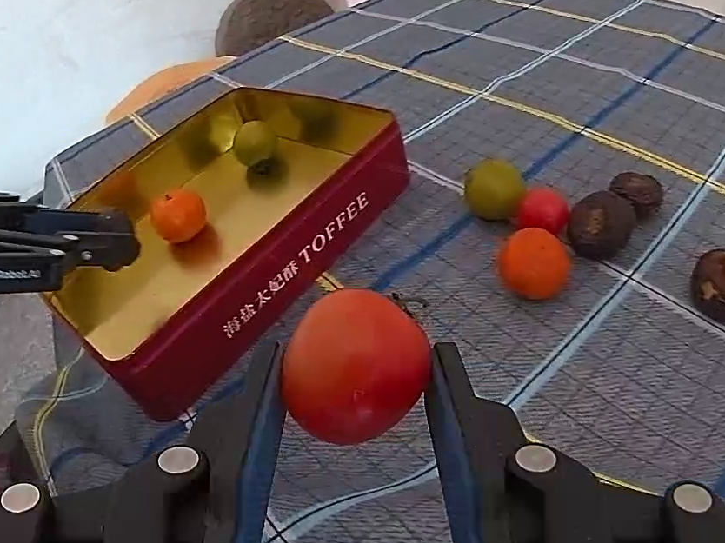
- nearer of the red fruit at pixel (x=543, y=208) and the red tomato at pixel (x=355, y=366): The red tomato.
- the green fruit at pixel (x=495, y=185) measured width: 3.6 centimetres.
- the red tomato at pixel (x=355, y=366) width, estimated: 3.1 centimetres.
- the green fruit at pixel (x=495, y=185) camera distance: 30.3 centimetres.
